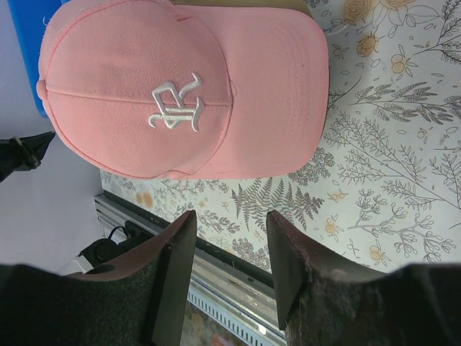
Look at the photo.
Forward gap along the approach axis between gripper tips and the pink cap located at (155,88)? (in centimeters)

9

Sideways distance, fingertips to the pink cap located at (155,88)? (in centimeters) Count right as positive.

-5

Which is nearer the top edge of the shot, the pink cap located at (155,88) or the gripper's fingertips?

the pink cap located at (155,88)

